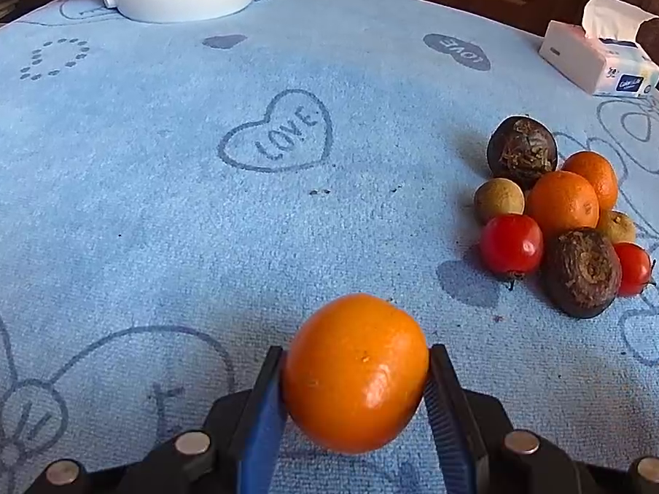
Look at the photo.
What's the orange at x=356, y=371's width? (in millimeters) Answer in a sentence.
To fit around the orange at x=356, y=371, the fingers should spread 34 millimeters.

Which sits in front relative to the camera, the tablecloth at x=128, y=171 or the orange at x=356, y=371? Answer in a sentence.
Between the tablecloth at x=128, y=171 and the orange at x=356, y=371, the one more in the foreground is the orange.

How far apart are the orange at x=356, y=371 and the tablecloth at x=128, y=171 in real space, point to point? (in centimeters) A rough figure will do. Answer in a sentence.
The segment joining the orange at x=356, y=371 and the tablecloth at x=128, y=171 has a length of 16 centimeters.

